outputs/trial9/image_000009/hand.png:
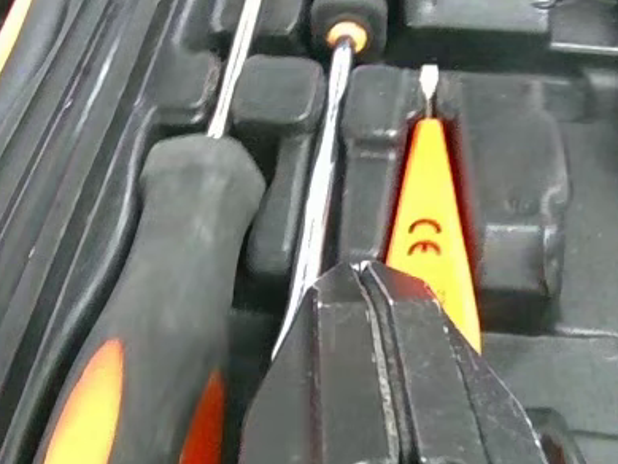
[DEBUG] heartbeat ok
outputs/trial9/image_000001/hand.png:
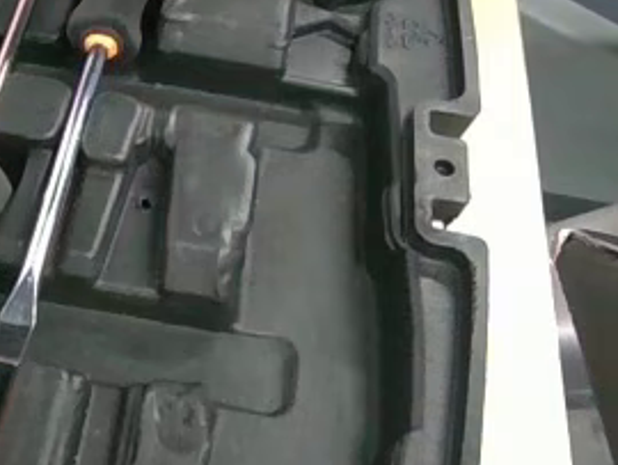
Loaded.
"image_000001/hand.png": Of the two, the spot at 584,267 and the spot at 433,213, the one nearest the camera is the spot at 584,267.
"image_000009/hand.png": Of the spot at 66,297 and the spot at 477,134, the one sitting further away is the spot at 477,134.
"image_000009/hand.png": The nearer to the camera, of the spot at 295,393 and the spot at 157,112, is the spot at 295,393.
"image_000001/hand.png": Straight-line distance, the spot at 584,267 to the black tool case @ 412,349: 98 millimeters.
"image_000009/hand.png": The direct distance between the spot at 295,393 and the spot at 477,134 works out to 74 millimeters.
